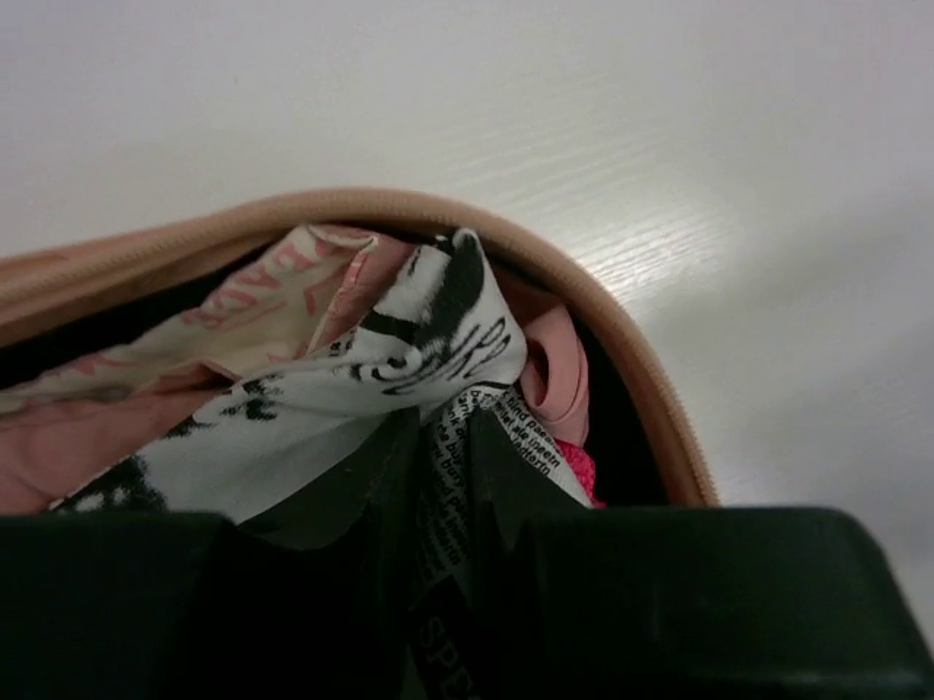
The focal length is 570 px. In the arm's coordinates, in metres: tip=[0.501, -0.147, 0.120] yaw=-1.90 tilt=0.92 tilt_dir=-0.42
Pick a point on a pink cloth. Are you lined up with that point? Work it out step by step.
Pink cloth: pixel (56, 445)
Spot straight below the gripper: (446, 421)
Offset right in the image ≈ -0.103 m
Offset up in the image ≈ -0.007 m
Image right, in the arm's axes = (cos(yaw), sin(yaw)) = (cos(-1.90), sin(-1.90)) = (-0.323, -0.946)
Image up, in the arm's axes = (-sin(yaw), cos(yaw)) = (0.946, -0.323)
Move = offset right * image right + offset up * image up = -0.103 * (-0.323, -0.946) + (-0.007) * (0.946, -0.323) = (0.027, 0.100) m
Goal = tip + move = (0.501, -0.147) + (0.027, 0.100) = (0.528, -0.047) m
Distance to move = sqrt(0.027^2 + 0.100^2) = 0.104 m
Lined up (within 0.02 m)? 0.104 >= 0.02, so no
